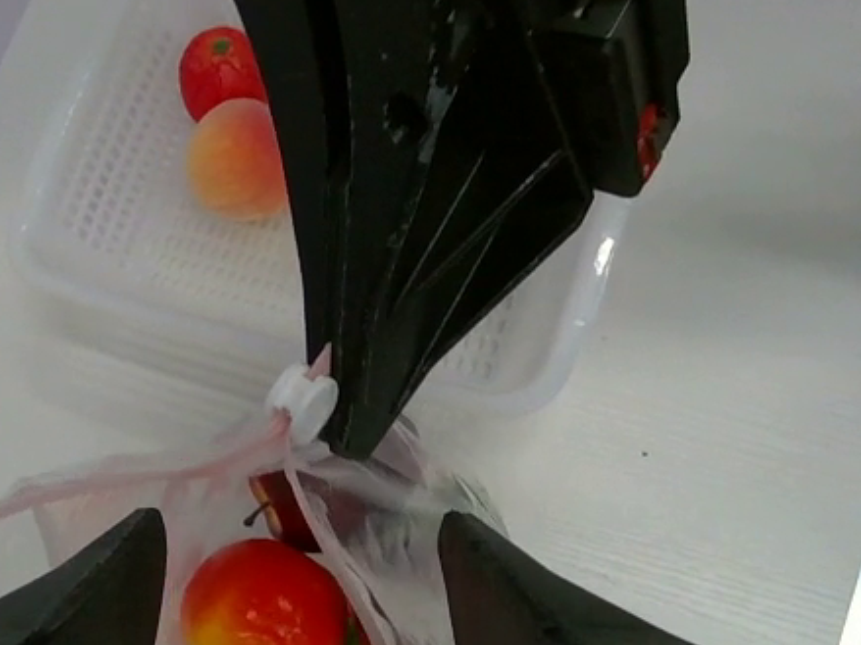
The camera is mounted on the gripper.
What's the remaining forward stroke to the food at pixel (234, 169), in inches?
14.0 inches.
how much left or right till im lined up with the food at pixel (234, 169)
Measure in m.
Left by 0.053 metres.
